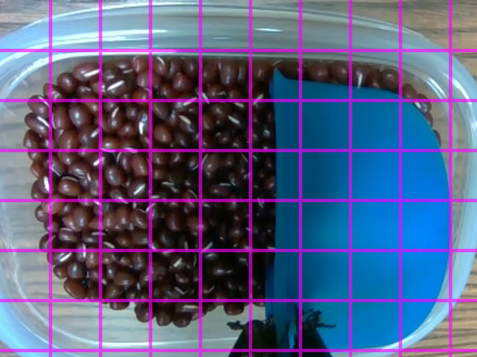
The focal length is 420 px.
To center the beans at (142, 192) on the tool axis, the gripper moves 5 cm to the left and 1 cm up.
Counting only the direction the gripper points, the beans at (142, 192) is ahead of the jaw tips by 5 cm.
